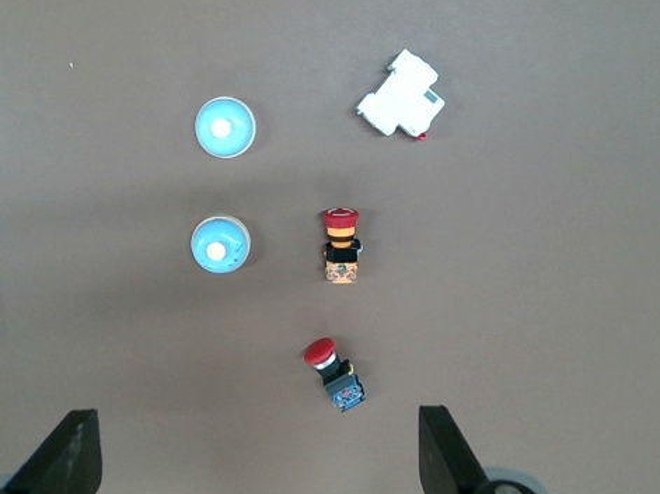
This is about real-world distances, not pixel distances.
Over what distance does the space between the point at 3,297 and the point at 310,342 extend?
1.180 feet

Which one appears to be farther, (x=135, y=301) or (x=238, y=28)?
(x=135, y=301)

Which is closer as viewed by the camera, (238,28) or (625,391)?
(238,28)

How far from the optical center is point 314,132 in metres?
0.574

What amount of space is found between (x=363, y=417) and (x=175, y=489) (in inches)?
9.87

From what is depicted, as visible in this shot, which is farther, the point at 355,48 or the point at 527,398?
the point at 527,398

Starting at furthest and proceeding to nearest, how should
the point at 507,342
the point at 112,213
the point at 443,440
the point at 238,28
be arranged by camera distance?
the point at 507,342, the point at 112,213, the point at 238,28, the point at 443,440

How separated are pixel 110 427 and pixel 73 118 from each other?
1.211 feet

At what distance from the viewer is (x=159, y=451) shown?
0.659 meters

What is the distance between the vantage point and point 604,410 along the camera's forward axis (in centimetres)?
66.2

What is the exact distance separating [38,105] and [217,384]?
372 mm

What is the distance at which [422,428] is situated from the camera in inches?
5.83

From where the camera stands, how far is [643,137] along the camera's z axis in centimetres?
58.6

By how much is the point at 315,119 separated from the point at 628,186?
0.344 m

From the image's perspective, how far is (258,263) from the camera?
1.991 feet

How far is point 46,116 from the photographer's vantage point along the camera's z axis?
559mm

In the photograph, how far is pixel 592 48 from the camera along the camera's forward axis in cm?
56.3

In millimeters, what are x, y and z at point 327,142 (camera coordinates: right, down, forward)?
(-4, -113, 577)

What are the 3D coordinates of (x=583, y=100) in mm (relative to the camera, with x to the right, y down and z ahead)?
(264, -154, 575)

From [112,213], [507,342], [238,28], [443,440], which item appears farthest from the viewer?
[507,342]

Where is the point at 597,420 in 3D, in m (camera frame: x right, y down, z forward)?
(0.313, 0.203, 0.665)

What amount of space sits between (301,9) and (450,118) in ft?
0.629

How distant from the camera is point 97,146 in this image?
56.9 centimetres
